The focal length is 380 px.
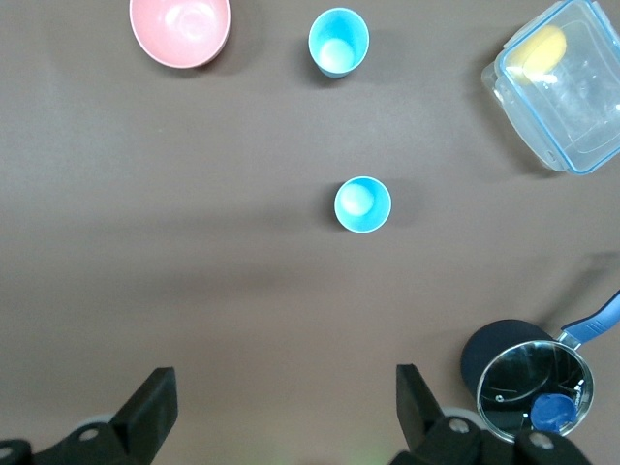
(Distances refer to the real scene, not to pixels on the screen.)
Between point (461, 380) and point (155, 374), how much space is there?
63.4 centimetres

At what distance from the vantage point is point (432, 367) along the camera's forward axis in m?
0.645

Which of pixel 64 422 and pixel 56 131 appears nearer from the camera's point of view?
pixel 56 131

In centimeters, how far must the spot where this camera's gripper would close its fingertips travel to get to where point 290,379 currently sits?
52.7

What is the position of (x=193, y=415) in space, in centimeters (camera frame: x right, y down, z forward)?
(-21.4, 32.6, 66.9)

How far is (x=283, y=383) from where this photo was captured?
2.147 ft

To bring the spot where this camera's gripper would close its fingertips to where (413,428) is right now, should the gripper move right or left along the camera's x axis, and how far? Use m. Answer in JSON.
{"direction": "right", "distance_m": 0.044}

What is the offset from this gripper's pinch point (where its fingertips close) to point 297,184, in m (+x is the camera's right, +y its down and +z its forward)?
(-0.012, -0.137, 0.427)

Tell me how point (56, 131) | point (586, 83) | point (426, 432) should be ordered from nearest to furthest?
1. point (426, 432)
2. point (586, 83)
3. point (56, 131)

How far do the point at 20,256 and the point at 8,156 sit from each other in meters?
0.162

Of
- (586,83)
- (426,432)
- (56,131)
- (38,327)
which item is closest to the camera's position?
(426,432)

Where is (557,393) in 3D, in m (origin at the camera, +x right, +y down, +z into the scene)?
(0.374, 0.244, 0.567)

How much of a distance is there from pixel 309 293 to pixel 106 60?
0.476 m

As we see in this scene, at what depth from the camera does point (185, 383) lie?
0.656 metres

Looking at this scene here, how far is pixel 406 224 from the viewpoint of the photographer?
0.599 m

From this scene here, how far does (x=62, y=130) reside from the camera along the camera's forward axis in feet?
1.903

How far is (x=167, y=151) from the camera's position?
0.584m

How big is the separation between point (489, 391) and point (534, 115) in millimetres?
413

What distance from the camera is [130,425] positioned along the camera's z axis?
0.114 meters

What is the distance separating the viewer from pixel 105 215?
0.605 meters

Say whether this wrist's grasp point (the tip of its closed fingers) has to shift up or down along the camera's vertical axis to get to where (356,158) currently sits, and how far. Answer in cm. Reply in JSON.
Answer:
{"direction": "up", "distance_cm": 17.7}

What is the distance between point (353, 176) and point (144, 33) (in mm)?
363

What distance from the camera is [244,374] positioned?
653 millimetres

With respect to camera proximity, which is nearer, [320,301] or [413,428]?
[413,428]

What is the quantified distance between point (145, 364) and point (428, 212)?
0.547m

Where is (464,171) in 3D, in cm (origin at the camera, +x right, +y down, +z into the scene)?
(23.7, -9.7, 58.1)
